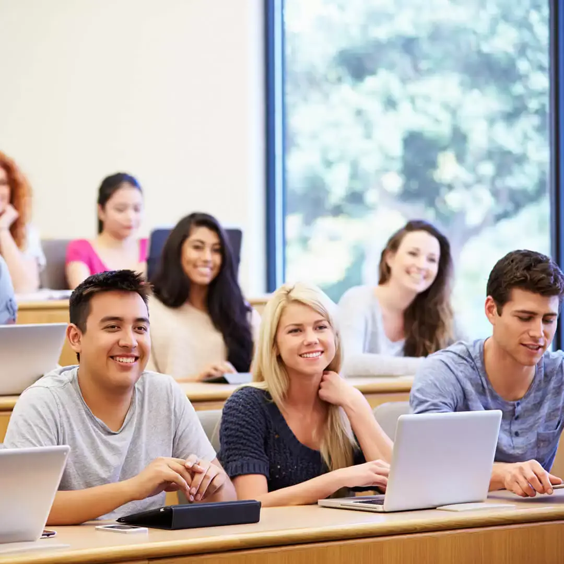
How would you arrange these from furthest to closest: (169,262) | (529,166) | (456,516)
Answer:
(529,166)
(169,262)
(456,516)

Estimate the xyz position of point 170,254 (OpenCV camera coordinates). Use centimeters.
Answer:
(-41, -10, 671)

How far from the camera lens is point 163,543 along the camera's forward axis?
284 centimetres

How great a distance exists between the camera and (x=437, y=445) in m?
3.51

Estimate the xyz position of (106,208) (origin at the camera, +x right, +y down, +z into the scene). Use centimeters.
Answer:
(-79, -33, 827)

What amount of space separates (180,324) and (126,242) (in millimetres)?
1757

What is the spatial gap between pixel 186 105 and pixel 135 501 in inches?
277

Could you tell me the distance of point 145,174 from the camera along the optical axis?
413 inches

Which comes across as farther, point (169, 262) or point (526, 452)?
point (169, 262)

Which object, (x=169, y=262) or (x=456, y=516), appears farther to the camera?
(x=169, y=262)

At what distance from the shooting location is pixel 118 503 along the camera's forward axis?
11.6 ft

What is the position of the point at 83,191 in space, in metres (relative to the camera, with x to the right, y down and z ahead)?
(-1.12, -0.51, 10.35)

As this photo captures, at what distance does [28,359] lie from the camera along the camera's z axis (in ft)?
16.1

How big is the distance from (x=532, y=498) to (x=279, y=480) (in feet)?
2.21

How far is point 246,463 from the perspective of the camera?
13.6 ft

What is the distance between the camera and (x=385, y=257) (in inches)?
283

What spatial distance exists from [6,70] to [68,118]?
444 mm

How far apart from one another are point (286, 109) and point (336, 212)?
3.00ft

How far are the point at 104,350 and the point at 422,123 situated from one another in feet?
18.8

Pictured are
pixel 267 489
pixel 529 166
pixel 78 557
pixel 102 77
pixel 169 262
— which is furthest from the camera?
pixel 102 77

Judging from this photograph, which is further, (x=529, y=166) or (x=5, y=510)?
(x=529, y=166)

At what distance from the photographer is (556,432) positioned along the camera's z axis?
458cm

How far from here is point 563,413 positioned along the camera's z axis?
181 inches
